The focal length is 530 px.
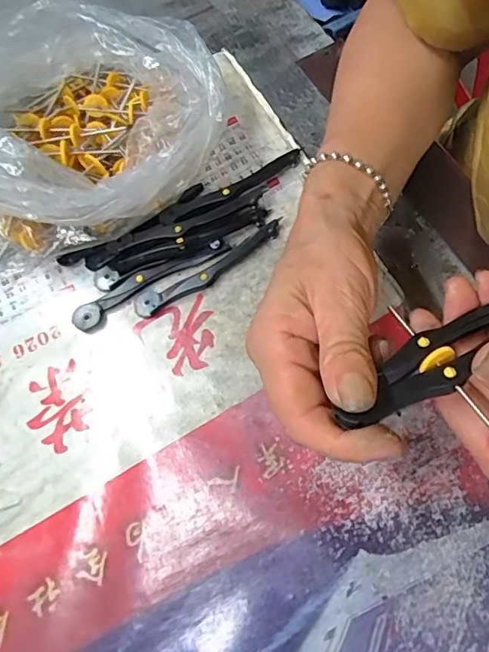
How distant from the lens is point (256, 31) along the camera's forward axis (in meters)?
0.435

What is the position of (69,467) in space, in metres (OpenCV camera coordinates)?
(-0.098, 0.076, 0.353)

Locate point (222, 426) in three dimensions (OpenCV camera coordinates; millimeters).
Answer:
(-8, 55, 344)

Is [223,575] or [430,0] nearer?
[430,0]

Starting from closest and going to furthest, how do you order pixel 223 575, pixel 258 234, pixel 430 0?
pixel 430 0 < pixel 223 575 < pixel 258 234

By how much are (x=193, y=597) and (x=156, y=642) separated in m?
0.026

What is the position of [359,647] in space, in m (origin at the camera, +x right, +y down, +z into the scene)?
(0.064, 0.158, 0.296)

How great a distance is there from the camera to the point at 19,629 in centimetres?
33.2

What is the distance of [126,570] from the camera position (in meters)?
0.331

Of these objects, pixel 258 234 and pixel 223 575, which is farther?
pixel 258 234

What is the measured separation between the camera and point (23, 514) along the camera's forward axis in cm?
35.0

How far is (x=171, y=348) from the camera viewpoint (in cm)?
36.5

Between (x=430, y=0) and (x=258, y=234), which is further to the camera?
(x=258, y=234)

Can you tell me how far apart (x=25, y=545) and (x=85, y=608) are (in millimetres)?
50

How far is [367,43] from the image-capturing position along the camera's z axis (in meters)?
0.316

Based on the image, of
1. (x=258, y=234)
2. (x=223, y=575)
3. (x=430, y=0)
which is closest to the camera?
(x=430, y=0)

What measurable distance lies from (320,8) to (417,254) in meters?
0.485

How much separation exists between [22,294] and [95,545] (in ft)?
0.564

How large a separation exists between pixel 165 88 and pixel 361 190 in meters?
0.172

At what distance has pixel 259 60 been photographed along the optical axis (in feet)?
1.391

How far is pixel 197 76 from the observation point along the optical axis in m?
0.369

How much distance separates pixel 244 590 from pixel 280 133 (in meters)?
0.303

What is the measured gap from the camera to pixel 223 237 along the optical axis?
373 mm
